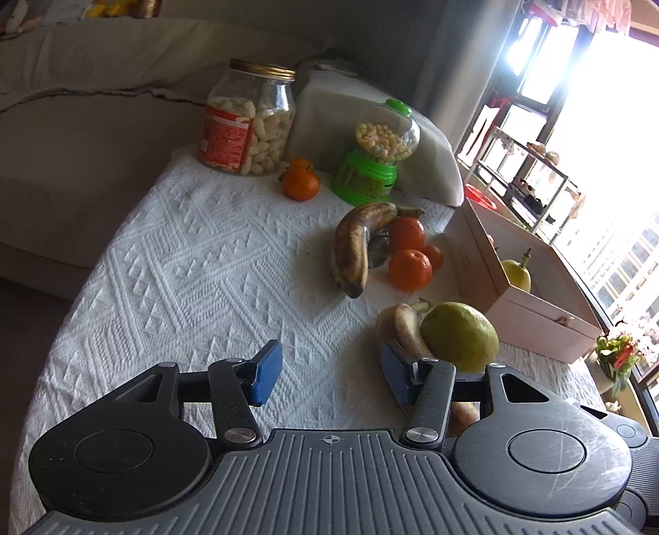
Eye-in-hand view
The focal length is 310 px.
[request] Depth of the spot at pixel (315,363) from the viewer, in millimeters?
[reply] The spot at pixel (315,363) lies at roughly 202 mm from the camera.
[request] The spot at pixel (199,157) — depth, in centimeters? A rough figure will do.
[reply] From the viewpoint of this photo, the spot at pixel (199,157) is 36 cm away.
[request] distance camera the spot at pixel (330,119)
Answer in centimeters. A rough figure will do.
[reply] The spot at pixel (330,119) sits 38 cm from the camera.
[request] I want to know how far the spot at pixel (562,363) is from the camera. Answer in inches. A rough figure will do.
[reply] The distance between the lens and the spot at pixel (562,363) is 12 in.
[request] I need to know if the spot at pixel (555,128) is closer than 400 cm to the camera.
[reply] Yes.
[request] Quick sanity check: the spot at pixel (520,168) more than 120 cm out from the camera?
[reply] Yes.
